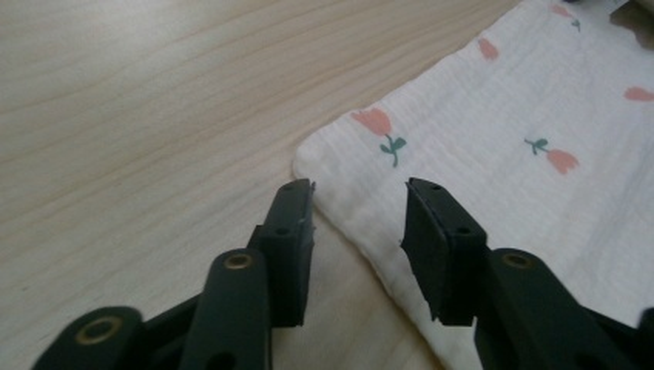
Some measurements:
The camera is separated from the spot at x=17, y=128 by 108mm.
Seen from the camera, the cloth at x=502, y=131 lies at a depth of 164mm.
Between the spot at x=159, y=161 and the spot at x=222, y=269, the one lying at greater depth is the spot at x=159, y=161.
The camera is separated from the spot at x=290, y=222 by 76mm.
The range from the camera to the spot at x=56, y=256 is 95mm.
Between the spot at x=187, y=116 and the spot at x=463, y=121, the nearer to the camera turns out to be the spot at x=187, y=116.
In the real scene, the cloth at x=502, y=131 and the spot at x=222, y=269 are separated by 151mm, point to point.
